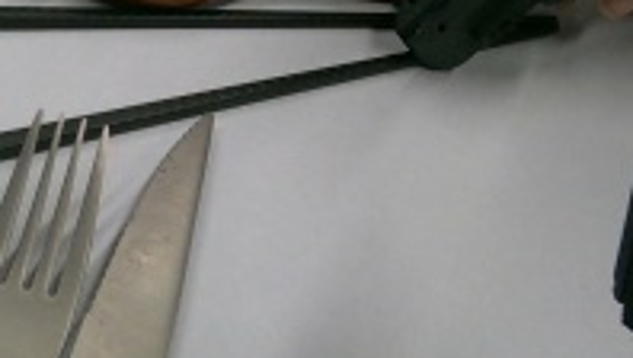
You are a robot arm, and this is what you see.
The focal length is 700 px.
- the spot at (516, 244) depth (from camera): 20.8 cm
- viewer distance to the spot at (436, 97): 24.2 cm
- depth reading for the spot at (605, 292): 20.6 cm
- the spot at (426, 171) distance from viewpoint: 21.7 cm
